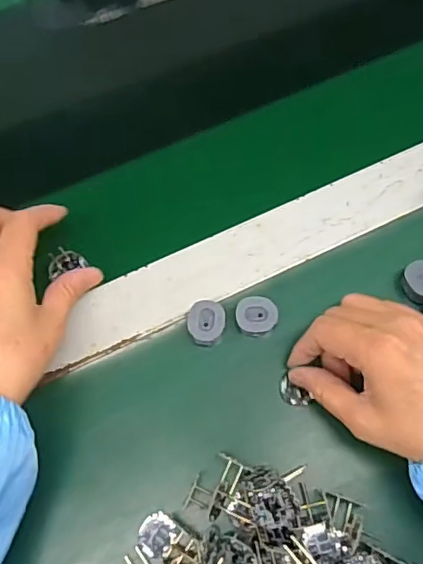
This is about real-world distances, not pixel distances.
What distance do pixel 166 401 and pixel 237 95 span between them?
68.5cm

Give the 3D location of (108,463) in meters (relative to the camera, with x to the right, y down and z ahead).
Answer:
(-0.066, 0.116, 0.351)

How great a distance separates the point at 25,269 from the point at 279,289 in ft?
0.56

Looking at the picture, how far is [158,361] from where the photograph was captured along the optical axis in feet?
1.21

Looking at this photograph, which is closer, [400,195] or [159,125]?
[400,195]

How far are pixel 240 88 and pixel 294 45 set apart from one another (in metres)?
0.12

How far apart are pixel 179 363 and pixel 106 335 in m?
0.06

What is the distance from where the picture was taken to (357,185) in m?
0.42

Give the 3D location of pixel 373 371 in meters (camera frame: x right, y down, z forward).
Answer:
(0.090, 0.050, 0.303)

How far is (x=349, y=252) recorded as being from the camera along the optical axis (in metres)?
0.40

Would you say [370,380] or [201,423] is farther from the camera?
[201,423]

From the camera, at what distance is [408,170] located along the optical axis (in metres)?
0.42

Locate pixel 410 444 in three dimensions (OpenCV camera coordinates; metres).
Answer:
(0.107, 0.087, 0.294)

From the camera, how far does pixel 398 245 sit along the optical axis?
40.3 centimetres

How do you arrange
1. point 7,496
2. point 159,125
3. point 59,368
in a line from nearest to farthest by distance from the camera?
point 7,496
point 59,368
point 159,125

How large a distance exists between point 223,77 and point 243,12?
10.5cm

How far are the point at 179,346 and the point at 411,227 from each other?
0.20 meters

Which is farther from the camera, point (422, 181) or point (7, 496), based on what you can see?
point (422, 181)

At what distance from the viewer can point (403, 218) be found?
406 mm

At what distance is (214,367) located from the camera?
37.2cm

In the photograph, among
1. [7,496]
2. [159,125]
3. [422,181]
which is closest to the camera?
[7,496]

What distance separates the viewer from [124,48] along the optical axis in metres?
0.81

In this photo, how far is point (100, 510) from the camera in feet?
1.12
